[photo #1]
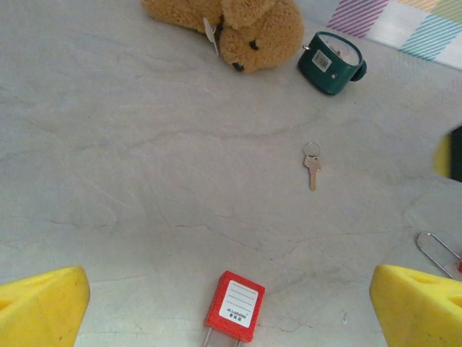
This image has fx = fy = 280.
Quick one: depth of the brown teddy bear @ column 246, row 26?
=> The distance between the camera and the brown teddy bear @ column 246, row 26 comes out to 14.5 in.
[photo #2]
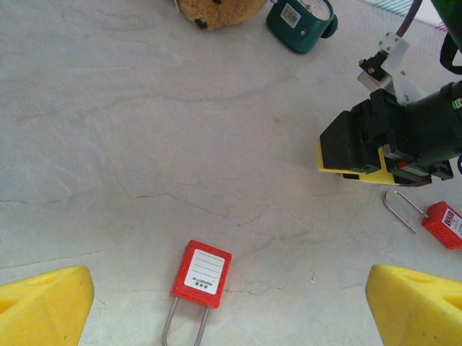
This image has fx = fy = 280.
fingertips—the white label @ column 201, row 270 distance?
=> The distance separating the white label @ column 201, row 270 from the fingertips is 5.7 in.
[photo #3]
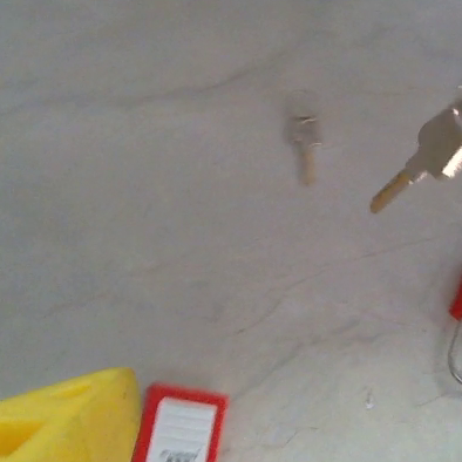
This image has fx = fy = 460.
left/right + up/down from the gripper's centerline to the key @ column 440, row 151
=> Pointing the fingers straight at the key @ column 440, row 151 calls for a shift of 1.8 in to the right and 1.0 in up.
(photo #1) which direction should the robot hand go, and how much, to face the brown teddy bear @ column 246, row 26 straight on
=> For the TCP to aim directly at the brown teddy bear @ column 246, row 26, the required in-plane correction is 1.0 in to the right and 3.3 in up.
